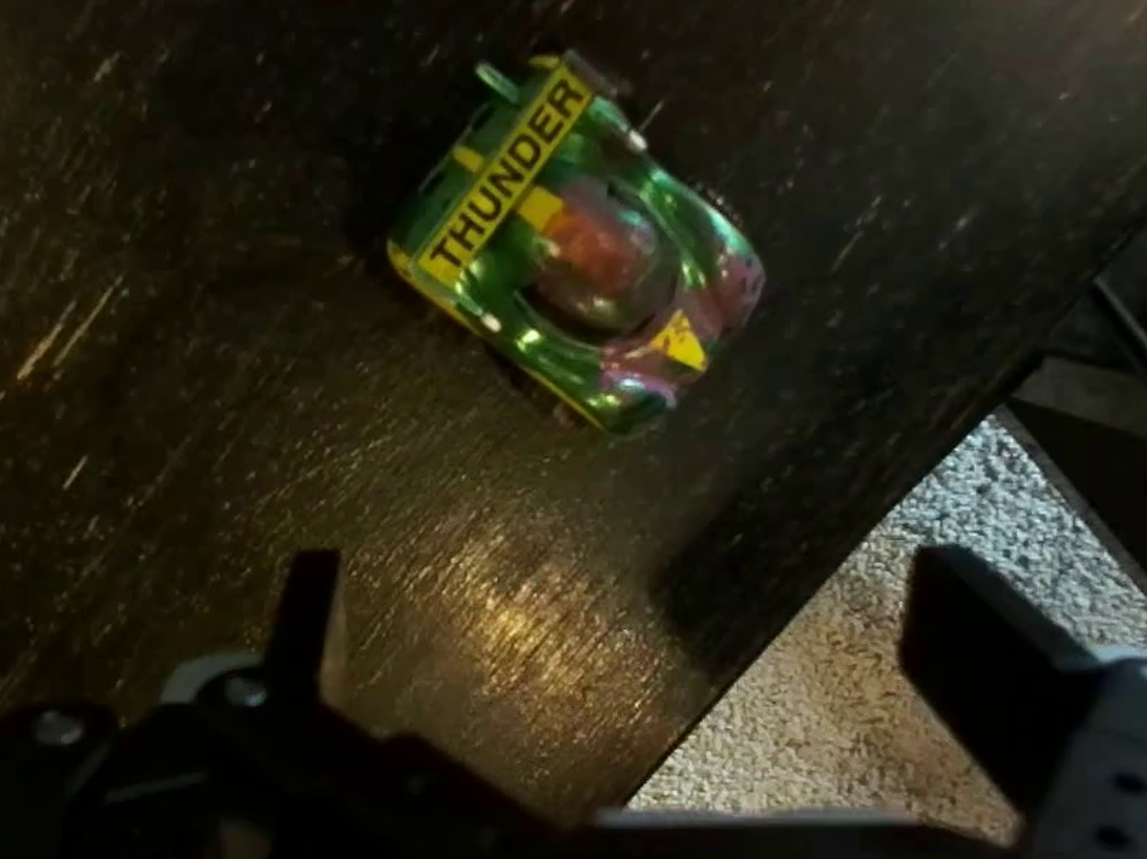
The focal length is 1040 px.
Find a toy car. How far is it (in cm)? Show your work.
Position in the image: (556, 241)
Opposite edges: (456, 141), (719, 343)
Size in pixels = √((719 − 456)² + (343 − 141)²) = 332 px
True size ≈ 7.1 cm
Distance from the camera = focal length × true size / size in pixels = 1040 × 7.1 / 332 = 22.2 cm
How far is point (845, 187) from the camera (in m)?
0.26
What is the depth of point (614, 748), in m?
0.29
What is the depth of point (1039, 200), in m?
0.26
